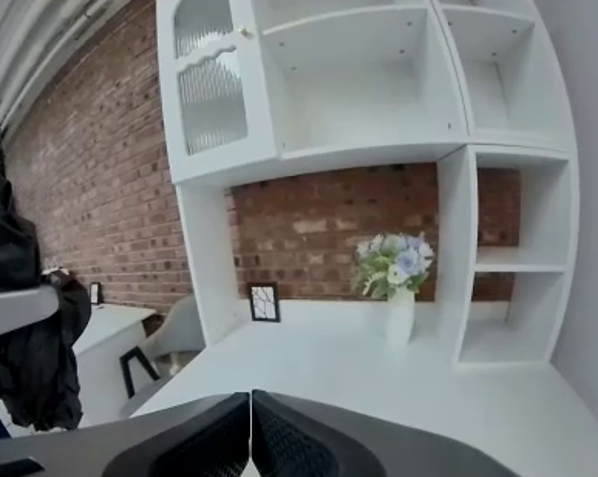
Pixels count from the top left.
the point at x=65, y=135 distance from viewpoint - 103.8 cm
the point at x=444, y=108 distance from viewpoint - 49.3 cm
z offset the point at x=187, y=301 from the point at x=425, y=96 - 37.9 cm
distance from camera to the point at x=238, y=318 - 82.0 cm
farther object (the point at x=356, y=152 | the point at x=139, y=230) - the point at x=139, y=230
